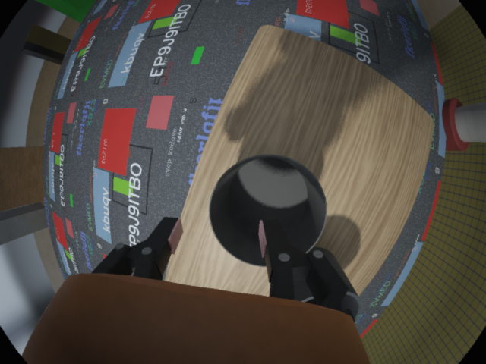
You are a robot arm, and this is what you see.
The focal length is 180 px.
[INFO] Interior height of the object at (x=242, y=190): 2.5 inches
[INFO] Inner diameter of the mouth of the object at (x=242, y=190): 3.4 inches
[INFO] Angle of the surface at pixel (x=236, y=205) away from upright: 90 degrees
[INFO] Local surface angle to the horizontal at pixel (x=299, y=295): 90 degrees
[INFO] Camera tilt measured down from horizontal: 79 degrees
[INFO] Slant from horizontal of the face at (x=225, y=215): 90 degrees
